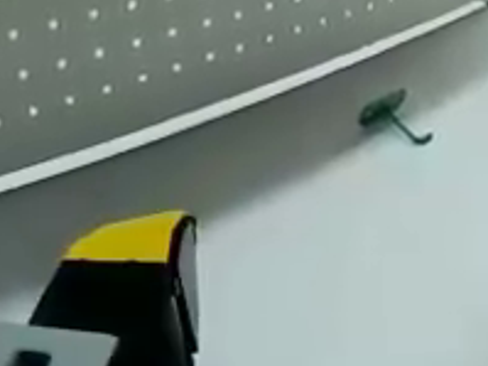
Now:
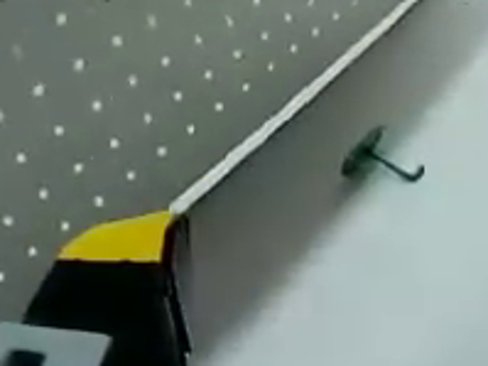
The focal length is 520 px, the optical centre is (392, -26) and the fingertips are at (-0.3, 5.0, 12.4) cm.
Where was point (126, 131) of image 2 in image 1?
[155, 71]
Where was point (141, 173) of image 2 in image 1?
[157, 106]
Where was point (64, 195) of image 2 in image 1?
[87, 107]
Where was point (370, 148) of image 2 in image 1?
[389, 108]
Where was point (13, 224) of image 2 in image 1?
[37, 116]
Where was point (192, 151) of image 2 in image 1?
[208, 96]
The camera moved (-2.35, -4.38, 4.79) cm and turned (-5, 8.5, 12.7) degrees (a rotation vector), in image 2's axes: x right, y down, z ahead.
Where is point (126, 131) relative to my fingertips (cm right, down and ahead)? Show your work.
In image 1: (155, 71)
Lens distortion: too large to triangulate
Depth ≈ 25.3 cm
Right of the camera ≈ -14.8 cm
Down from the camera ≈ 8.7 cm
Offset = (right, down, depth) − fingertips = (-14.8, 8.7, 25.3) − (-0.3, 5.0, 12.4) = (-14.5, 3.7, 12.9) cm
If I closed now, would that point be between the fingertips? no
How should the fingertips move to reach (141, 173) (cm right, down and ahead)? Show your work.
In image 1: (157, 106)
Lens distortion: too large to triangulate
Depth ≈ 26.3 cm
Right of the camera ≈ -14.7 cm
Down from the camera ≈ 11.6 cm
Offset = (right, down, depth) − fingertips = (-14.7, 11.6, 26.3) − (-0.3, 5.0, 12.4) = (-14.4, 6.6, 13.9) cm
If I closed now, would that point be between the fingertips? no
